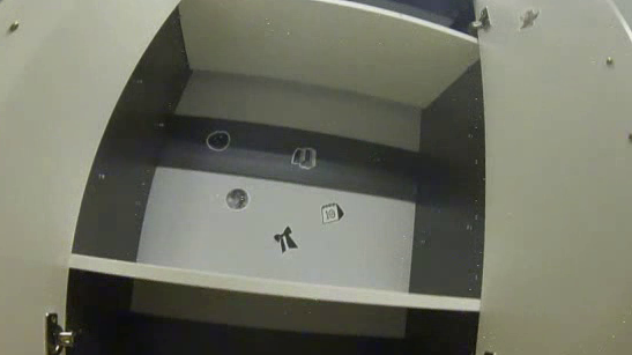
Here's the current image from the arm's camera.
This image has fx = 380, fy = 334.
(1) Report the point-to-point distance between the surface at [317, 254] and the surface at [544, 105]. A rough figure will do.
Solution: approx. 45cm
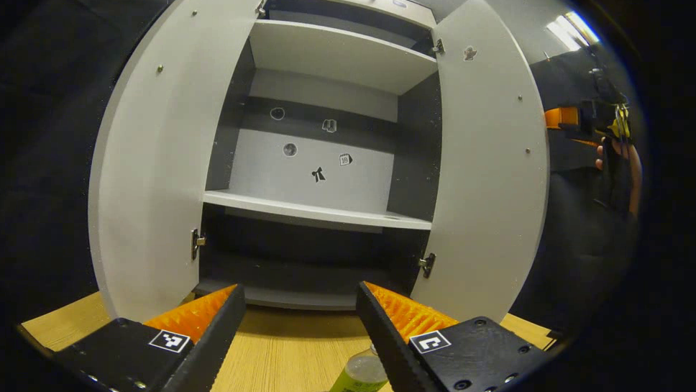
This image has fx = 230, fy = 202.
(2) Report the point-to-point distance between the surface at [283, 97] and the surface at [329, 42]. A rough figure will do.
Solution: approx. 25cm
